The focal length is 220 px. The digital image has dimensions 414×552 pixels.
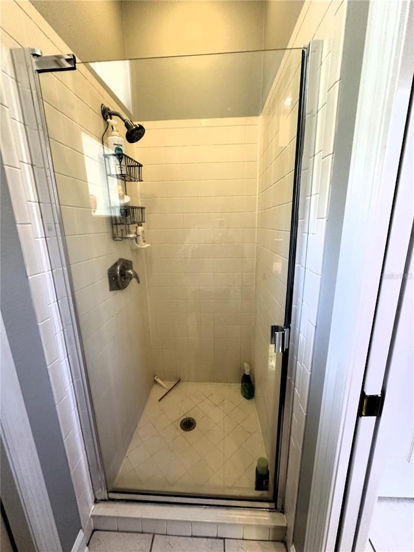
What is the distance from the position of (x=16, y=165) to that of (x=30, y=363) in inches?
24.4

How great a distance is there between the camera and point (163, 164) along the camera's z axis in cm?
155

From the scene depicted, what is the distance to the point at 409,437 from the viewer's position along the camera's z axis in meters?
1.03

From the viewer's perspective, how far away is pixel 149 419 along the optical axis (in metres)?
1.57

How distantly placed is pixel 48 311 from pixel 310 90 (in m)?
1.15

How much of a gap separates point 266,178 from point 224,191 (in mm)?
344

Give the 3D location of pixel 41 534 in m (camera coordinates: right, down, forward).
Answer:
(-0.56, 0.87, 0.74)

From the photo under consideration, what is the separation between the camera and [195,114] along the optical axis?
1472 millimetres

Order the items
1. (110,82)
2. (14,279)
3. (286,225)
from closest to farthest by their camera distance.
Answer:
(14,279)
(286,225)
(110,82)

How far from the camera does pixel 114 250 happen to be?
49.6 inches

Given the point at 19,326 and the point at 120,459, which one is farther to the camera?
the point at 120,459

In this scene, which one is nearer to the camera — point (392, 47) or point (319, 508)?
point (392, 47)

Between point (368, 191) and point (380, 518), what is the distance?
1.56 m

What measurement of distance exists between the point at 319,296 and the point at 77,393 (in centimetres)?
104

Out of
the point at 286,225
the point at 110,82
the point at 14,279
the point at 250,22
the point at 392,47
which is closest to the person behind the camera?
the point at 392,47

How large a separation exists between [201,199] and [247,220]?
1.22 ft

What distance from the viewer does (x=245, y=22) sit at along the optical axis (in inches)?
52.6

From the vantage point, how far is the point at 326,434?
2.05 feet

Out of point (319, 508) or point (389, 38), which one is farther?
point (319, 508)

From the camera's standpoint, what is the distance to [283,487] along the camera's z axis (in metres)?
1.01

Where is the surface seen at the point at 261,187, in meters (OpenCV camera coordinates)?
(0.36, -0.60, 1.47)

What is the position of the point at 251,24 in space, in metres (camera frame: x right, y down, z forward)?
(0.28, -1.54, 1.34)

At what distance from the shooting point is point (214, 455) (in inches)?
52.9
